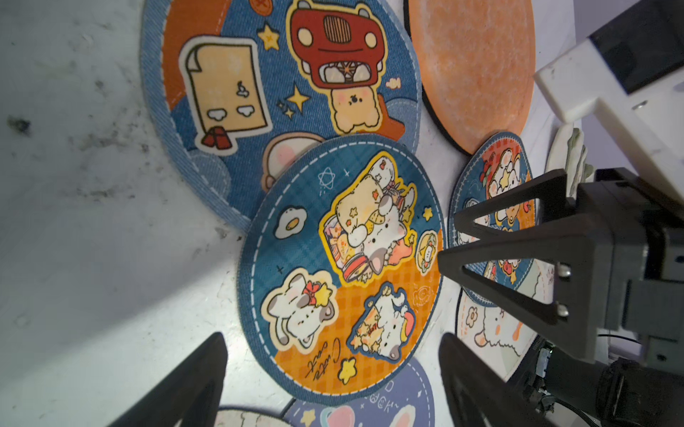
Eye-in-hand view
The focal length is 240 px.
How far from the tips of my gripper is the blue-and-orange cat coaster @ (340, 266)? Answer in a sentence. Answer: The Euclidean distance from the gripper fingertips to the blue-and-orange cat coaster @ (340, 266) is 0.07 metres.
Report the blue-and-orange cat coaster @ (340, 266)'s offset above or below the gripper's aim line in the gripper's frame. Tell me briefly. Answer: Move 0.02 metres down.
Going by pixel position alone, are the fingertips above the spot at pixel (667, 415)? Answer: Yes.
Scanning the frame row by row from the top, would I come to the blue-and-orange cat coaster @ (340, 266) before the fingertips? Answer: Yes.
